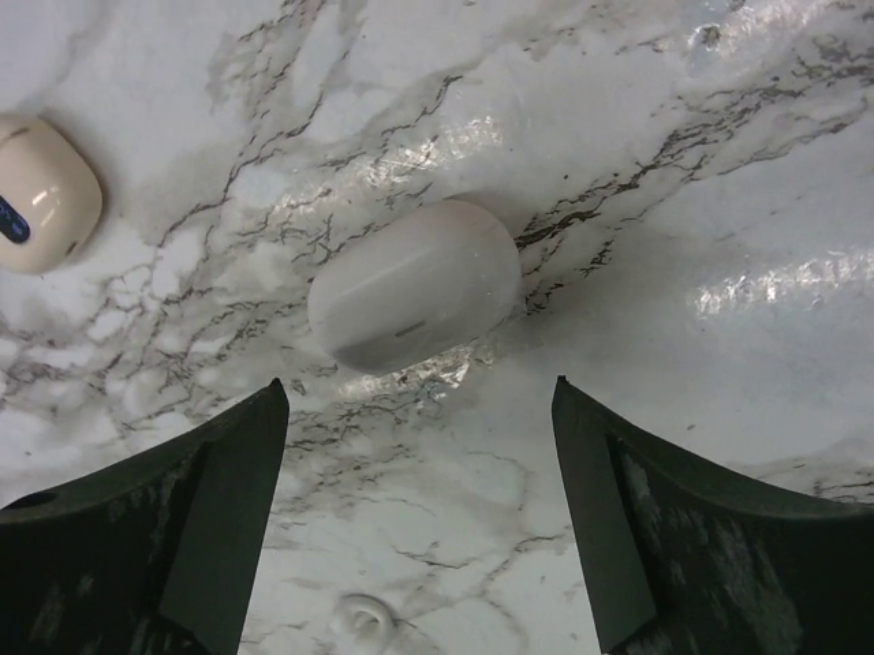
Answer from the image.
How far do the arm's fingertips sit from the cream charging case seen at [49, 190] in cm?

14 centimeters.

